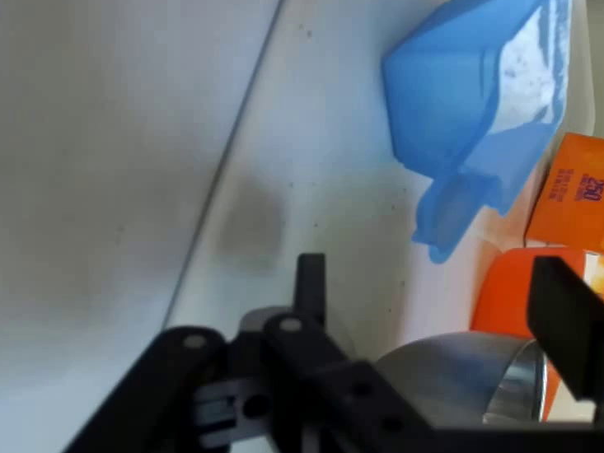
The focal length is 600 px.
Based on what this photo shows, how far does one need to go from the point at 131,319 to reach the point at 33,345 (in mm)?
25

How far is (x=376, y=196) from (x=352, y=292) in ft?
0.124

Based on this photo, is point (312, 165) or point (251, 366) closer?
point (251, 366)

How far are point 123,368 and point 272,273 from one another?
0.056m

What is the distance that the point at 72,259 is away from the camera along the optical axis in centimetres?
12.1

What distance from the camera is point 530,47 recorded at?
20.0 centimetres

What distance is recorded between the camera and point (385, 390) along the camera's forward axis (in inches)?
3.73

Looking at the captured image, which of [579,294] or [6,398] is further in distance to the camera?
[579,294]

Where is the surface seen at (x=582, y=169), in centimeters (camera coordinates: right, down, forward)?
(21.5, -4.4, 45.7)

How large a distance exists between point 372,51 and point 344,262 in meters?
0.075

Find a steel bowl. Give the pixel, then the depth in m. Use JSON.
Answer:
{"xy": [453, 375], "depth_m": 0.191}

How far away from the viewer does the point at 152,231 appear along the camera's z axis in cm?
13.9

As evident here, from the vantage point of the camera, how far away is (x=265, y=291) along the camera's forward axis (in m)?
0.181

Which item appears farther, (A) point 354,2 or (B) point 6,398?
(A) point 354,2

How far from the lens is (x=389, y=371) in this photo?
0.202 m

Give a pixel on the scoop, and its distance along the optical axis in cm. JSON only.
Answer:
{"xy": [443, 103], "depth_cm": 20.3}

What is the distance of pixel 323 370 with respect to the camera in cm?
10.1

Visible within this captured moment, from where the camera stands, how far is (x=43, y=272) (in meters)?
0.116

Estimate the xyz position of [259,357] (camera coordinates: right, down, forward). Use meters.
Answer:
(-0.008, 0.026, 0.120)
